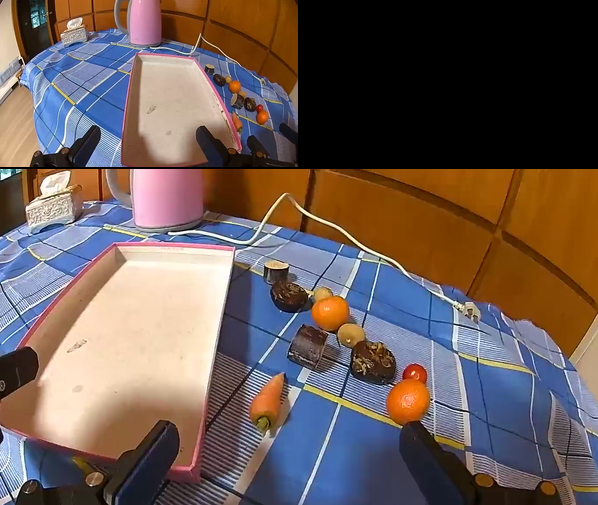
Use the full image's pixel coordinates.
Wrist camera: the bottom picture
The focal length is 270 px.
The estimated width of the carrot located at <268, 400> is 0.8 inches.
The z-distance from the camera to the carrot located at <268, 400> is 7.4 inches.
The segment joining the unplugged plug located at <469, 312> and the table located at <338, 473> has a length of 14.4 inches.
